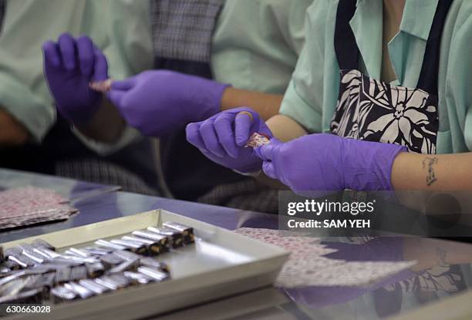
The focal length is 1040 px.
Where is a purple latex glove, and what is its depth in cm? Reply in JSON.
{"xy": [329, 163], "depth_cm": 136.6}
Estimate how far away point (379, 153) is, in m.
1.36
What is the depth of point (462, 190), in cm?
130.7
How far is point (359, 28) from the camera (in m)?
1.47
